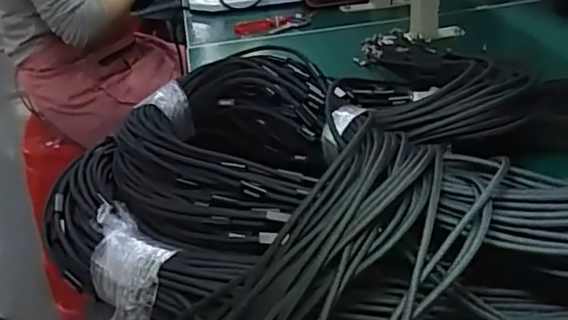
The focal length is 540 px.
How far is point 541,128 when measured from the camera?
51.3cm

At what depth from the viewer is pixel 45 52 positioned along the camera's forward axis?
108.1cm

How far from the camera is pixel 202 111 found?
1.535ft

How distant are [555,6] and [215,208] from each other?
0.705 metres

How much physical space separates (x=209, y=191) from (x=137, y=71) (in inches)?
35.74

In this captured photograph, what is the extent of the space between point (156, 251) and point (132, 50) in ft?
3.227

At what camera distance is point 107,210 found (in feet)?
1.293

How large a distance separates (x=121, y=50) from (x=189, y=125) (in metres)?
0.814

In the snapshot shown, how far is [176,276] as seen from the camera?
13.30 inches

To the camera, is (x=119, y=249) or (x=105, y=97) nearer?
(x=119, y=249)

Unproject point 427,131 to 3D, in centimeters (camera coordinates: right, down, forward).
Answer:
(9.4, -1.9, 35.3)

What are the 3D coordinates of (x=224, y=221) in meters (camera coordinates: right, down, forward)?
(-0.039, 0.040, 0.357)

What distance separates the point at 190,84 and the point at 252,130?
0.226 feet

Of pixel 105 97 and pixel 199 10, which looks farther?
pixel 105 97

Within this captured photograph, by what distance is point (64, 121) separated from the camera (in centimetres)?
115.6

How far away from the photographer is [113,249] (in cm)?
37.1

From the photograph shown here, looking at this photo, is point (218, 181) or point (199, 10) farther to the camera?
point (199, 10)

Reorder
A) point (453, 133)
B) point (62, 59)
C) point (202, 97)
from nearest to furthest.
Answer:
point (453, 133) < point (202, 97) < point (62, 59)

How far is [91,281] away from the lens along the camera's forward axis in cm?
37.4

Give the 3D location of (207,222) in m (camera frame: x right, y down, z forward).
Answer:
(-0.050, 0.041, 0.361)

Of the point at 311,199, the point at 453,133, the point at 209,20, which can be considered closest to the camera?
the point at 311,199

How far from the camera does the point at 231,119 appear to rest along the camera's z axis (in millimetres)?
458

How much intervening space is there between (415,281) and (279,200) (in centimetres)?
12.8
